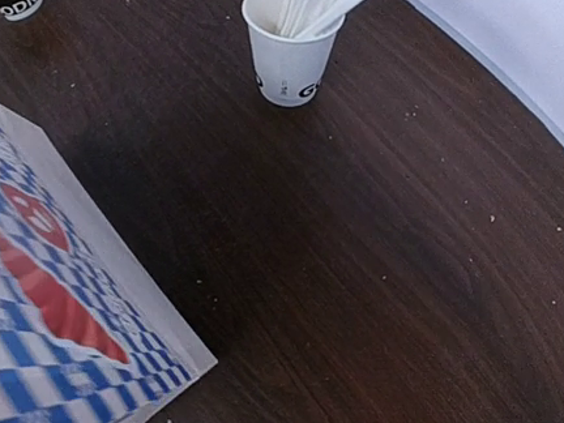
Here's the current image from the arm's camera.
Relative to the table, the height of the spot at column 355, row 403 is 0 millimeters.
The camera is 369 millimeters above the table.
